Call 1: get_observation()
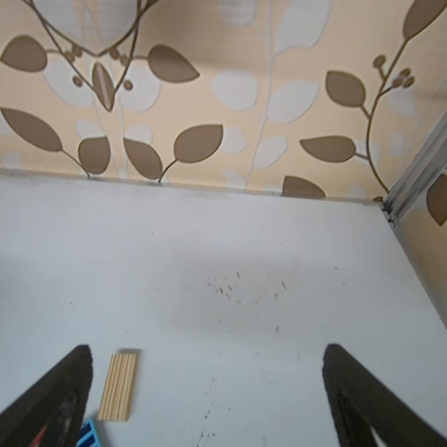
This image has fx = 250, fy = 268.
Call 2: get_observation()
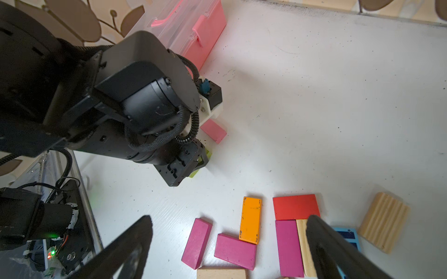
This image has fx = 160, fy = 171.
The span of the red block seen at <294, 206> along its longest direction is 2.3 inches.
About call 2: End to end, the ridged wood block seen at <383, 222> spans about 2.5 inches.
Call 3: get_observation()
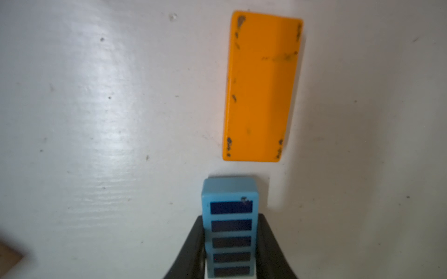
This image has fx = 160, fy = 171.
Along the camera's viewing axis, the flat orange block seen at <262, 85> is 2.7 inches out.
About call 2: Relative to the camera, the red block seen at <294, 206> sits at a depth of 9.0 inches.
